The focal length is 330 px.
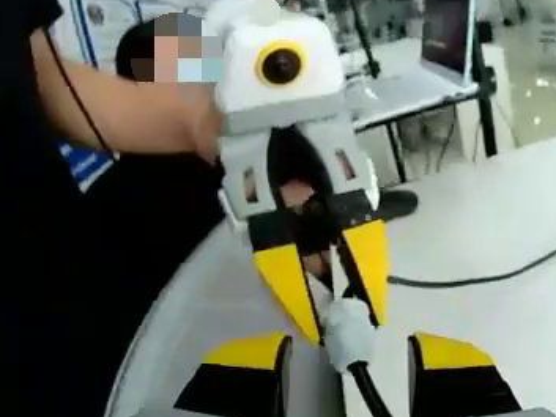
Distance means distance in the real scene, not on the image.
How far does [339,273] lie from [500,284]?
225 millimetres

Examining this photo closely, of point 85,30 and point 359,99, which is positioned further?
point 85,30

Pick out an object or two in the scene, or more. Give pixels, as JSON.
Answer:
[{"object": "black cable", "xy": [375, 406]}, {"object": "cable gland", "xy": [347, 332]}]

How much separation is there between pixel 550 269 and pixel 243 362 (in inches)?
14.92

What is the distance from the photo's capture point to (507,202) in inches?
16.65

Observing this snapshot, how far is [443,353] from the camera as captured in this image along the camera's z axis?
79 millimetres

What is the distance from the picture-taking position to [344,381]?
1.008 feet

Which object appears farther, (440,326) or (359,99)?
(359,99)

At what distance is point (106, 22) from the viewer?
1.669 meters

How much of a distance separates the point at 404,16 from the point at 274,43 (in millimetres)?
5249

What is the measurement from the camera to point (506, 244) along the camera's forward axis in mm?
358

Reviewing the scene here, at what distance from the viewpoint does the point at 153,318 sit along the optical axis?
270 millimetres

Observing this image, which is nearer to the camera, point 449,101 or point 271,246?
point 271,246

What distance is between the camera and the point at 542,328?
0.784ft

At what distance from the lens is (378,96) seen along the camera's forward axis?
2.215ft

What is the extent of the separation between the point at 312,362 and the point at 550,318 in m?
0.261

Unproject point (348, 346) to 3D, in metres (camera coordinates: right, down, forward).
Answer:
(0.023, 0.049, 0.108)

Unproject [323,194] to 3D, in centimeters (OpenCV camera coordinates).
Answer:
(2.4, -0.8, 17.8)
